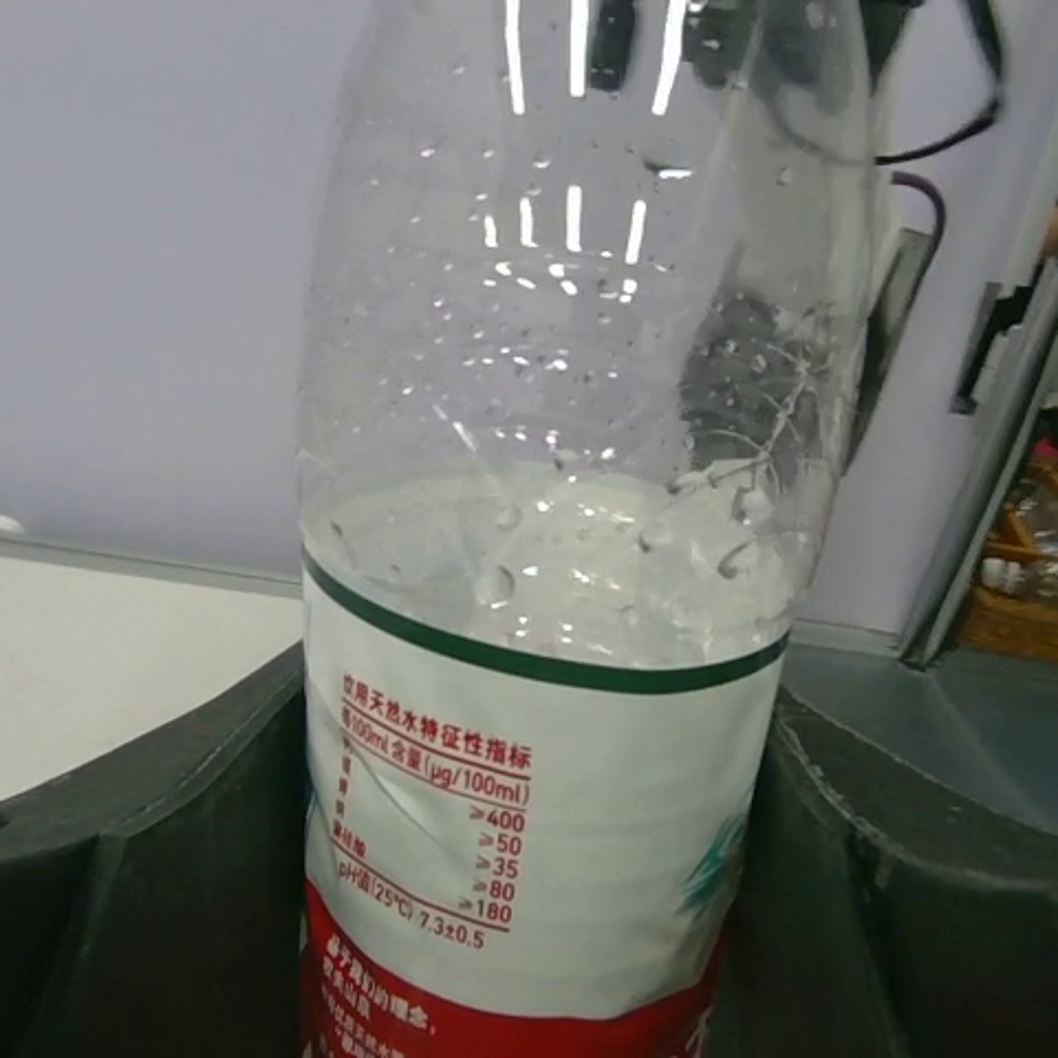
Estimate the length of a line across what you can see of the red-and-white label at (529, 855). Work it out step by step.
Real size ≈ 4.3 cm
Edges: (311, 816), (732, 892)
Apparent size = √((732 - 311)² + (892 - 816)²) = 428 px
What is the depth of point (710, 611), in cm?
8.3
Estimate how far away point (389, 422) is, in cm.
8.3
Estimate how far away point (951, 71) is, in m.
0.679
